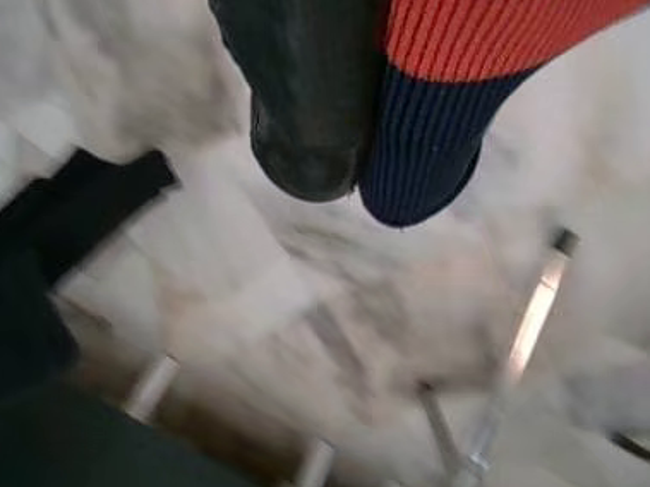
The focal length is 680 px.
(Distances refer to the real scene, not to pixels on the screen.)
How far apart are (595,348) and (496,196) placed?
304 mm

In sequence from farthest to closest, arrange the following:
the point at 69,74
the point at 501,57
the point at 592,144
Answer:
the point at 69,74, the point at 592,144, the point at 501,57

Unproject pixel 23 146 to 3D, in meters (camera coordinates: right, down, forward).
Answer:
(-0.528, -0.170, 1.186)

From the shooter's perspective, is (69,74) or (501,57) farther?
(69,74)

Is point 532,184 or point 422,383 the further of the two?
point 422,383

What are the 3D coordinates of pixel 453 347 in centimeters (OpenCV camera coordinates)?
(21.4, 17.3, 114.3)

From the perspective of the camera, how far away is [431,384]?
122.2 centimetres

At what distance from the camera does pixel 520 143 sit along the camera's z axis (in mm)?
882

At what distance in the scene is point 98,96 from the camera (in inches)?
41.52

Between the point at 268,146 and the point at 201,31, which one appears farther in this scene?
the point at 201,31

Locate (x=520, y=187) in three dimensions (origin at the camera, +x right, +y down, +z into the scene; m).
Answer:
(0.261, -0.075, 0.918)

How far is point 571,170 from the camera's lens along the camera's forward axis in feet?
2.898

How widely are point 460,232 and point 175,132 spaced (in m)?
0.455

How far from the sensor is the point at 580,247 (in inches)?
37.11

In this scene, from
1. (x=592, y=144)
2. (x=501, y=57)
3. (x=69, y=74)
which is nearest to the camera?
(x=501, y=57)

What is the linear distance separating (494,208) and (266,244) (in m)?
0.384

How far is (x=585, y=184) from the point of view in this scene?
0.888 metres

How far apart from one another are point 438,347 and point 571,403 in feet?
0.778

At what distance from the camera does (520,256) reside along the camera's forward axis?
982 mm

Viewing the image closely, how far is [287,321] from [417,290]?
0.277 metres

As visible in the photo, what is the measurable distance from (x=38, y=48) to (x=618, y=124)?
83.3 cm

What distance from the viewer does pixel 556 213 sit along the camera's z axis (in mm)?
924

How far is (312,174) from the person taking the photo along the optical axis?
0.260 ft
